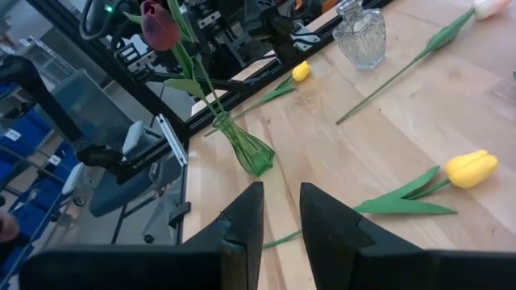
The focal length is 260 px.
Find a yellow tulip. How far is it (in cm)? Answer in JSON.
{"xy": [470, 167], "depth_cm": 26.5}
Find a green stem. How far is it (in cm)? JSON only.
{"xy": [413, 196], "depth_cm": 30.4}
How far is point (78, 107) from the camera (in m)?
1.615
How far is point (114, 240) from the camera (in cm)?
226.7
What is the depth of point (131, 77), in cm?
61.1
